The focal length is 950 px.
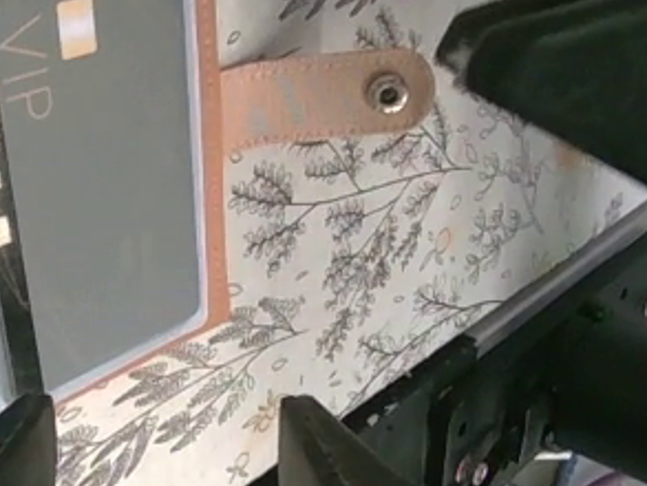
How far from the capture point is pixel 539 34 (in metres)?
0.195

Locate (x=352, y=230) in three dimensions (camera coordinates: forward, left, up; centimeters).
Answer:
(29.1, -0.7, 0.3)

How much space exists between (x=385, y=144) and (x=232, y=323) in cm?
7.5

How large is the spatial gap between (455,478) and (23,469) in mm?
292

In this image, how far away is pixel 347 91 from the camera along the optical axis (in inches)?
9.40

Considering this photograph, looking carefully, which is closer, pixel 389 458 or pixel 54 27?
pixel 54 27

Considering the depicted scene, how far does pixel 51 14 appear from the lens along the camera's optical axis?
0.568ft

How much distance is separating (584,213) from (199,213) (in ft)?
0.832

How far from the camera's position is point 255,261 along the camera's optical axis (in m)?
0.259

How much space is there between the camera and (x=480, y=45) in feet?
0.644

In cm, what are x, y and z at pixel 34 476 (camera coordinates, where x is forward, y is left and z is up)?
(11.6, 3.7, -3.0)

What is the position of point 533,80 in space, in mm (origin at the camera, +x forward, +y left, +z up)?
(199, -41, 32)

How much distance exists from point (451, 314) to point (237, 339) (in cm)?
12.0

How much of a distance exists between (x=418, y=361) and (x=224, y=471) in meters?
0.102

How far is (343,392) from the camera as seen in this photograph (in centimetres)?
31.6

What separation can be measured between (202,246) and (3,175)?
6.3 centimetres

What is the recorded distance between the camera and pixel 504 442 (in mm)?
396

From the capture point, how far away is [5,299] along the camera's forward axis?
0.594 feet

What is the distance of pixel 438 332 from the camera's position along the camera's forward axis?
35.6cm
